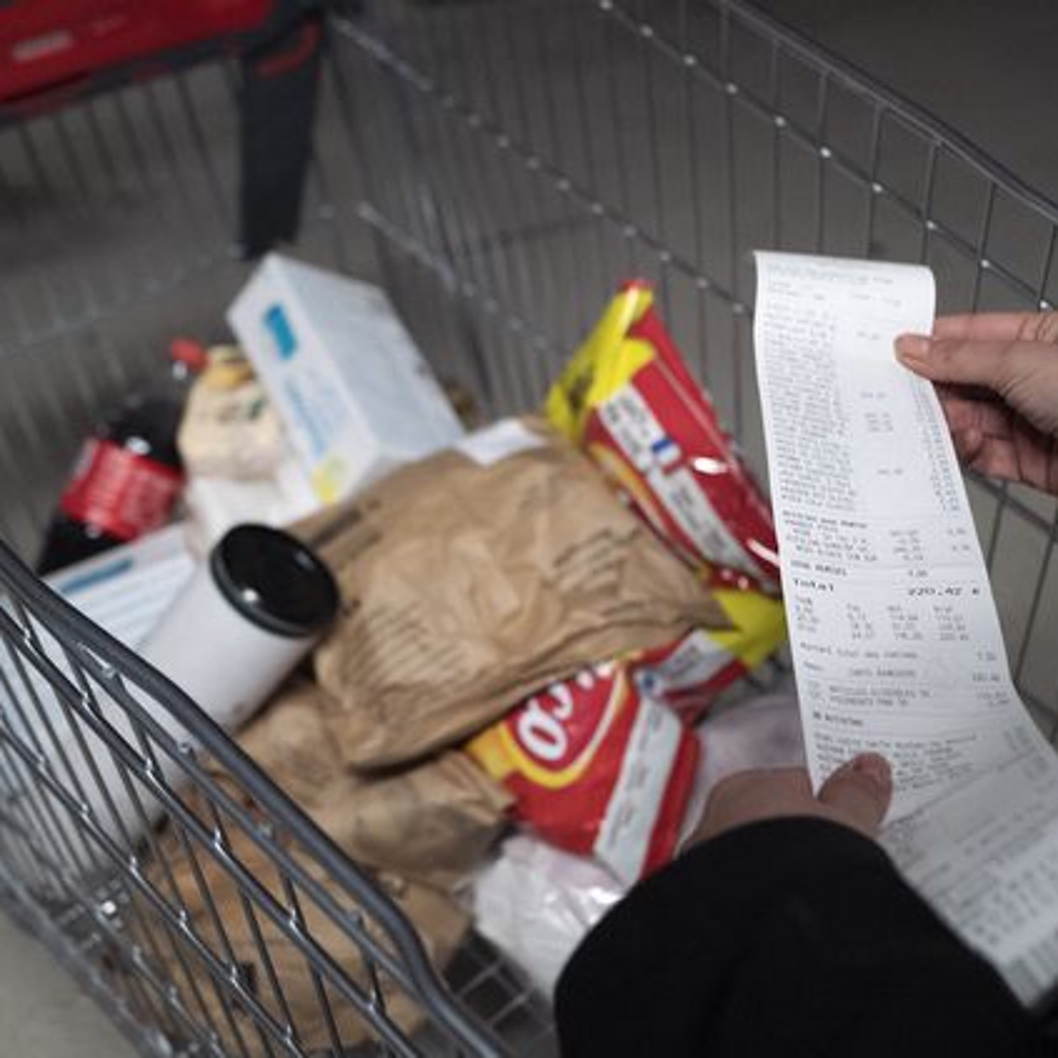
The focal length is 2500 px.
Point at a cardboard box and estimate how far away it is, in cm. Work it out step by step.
Pixel: (338, 376)
Edge pixels: (261, 261), (403, 463)
Apparent span = √((403 − 261)² + (463 − 261)²) = 247 px
Physical span ≈ 18.1 cm
Distance = focal length × physical span ÷ apparent span = 2500 × 18.1 ÷ 247 = 183.2 cm
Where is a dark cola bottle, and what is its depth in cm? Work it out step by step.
Pixel: (126, 471)
Edge pixels: (51, 571), (201, 346)
Apparent span = √((201 − 51)² + (571 − 346)²) = 270 px
Physical span ≈ 20.9 cm
Distance = focal length × physical span ÷ apparent span = 2500 × 20.9 ÷ 270 = 193.5 cm
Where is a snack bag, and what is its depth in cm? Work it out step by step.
Pixel: (664, 443)
Edge pixels: (594, 328), (766, 594)
Apparent span = √((766 − 594)² + (594 − 328)²) = 317 px
Physical span ≈ 20.5 cm
Distance = focal length × physical span ÷ apparent span = 2500 × 20.5 ÷ 317 = 161.7 cm
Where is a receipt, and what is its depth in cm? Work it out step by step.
Pixel: (914, 629)
Edge pixels: (779, 253), (1041, 989)
Apparent span = √((1041 − 779)² + (989 − 253)²) = 781 px
Physical span ≈ 40.1 cm
Distance = focal length × physical span ÷ apparent span = 2500 × 40.1 ÷ 781 = 128.4 cm
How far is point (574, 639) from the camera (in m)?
1.56
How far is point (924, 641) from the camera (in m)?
1.28
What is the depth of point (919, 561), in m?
1.31
